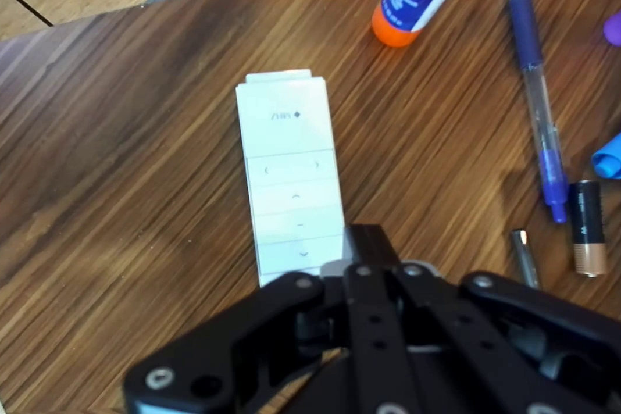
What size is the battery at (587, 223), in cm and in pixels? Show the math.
Real size ≈ 4.9 cm
Opposite edges: (583, 180), (592, 277)
Size in pixels = √((592 − 583)² + (277 − 180)²) = 97 px
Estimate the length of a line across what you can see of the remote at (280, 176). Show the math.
Real size ≈ 4.4 cm
Opposite edges: (246, 181), (337, 169)
Size in pixels = √((337 − 246)² + (181 − 169)²) = 92 px
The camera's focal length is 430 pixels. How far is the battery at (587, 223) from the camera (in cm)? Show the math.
Distance = focal length × real size / size in pixels = 430 × 4.9 / 97 = 21.7 cm
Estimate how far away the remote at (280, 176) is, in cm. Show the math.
Distance = focal length × real size / size in pixels = 430 × 4.4 / 92 = 20.6 cm
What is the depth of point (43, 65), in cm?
21.2
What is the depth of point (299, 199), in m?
0.202
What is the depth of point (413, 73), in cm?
22.9
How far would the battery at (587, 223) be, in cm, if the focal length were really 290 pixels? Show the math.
Distance = focal length × real size / size in pixels = 290 × 4.9 / 97 = 14.6 cm
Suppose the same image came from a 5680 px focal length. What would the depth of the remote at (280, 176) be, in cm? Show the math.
Distance = focal length × real size / size in pixels = 5680 × 4.4 / 92 = 271.7 cm
